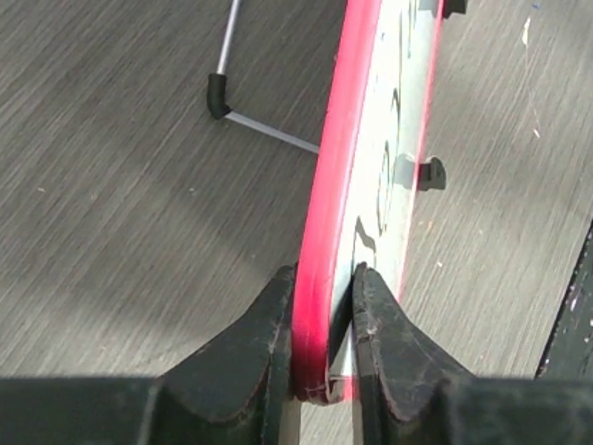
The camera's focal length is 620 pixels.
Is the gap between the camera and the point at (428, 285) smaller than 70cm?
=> yes
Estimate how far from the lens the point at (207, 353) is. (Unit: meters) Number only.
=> 0.093
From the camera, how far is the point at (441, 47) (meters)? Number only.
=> 0.459
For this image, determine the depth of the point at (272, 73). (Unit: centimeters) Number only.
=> 38.6
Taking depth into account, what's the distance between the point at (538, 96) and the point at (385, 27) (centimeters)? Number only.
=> 43.7
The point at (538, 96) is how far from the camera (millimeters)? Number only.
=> 512
